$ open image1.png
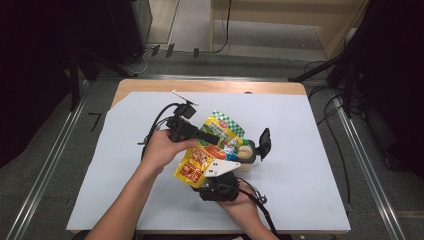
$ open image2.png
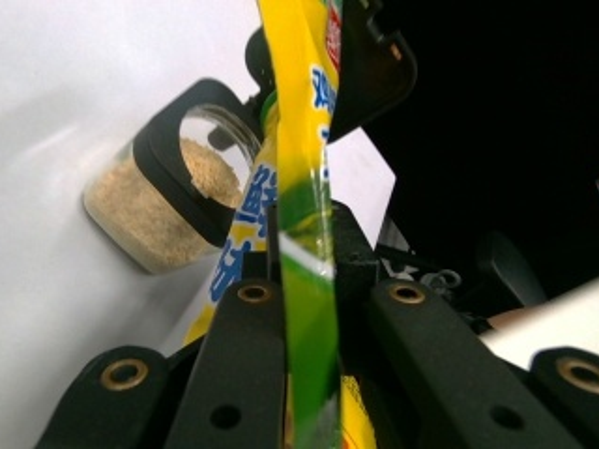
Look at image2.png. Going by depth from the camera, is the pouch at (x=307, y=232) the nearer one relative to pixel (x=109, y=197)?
Yep.
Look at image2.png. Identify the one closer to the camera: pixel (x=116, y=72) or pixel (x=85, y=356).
Pixel (x=85, y=356).
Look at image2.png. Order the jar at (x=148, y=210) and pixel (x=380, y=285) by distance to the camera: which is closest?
Pixel (x=380, y=285).
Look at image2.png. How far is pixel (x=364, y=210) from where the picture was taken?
17.6 inches.
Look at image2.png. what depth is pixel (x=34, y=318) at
7.3 inches.
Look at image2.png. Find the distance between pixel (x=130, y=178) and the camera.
7.4 inches.
